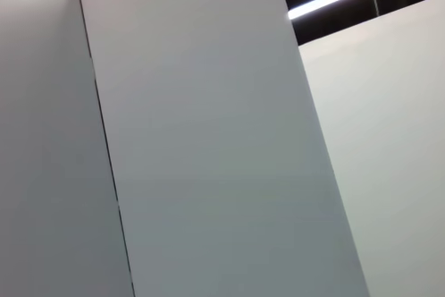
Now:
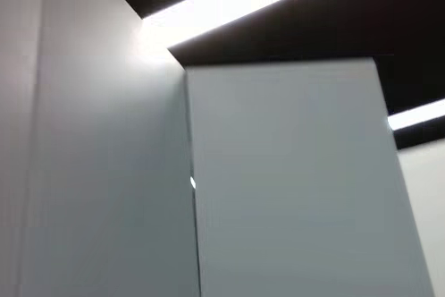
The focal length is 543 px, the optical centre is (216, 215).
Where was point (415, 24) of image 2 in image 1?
out of view
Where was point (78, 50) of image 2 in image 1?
out of view
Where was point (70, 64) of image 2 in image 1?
out of view
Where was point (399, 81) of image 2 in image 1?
out of view
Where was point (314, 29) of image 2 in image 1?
out of view
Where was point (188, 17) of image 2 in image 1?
out of view
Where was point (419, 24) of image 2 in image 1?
out of view
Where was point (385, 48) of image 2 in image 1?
out of view
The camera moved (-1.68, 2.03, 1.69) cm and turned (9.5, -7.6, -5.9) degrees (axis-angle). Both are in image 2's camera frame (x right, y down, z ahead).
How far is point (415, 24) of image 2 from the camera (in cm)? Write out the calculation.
In image 1: out of view, so can't triangulate
Estimated depth ~ 267.4 cm
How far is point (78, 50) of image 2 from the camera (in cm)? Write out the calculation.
In image 1: out of view, so can't triangulate
Estimated depth ~ 76.3 cm
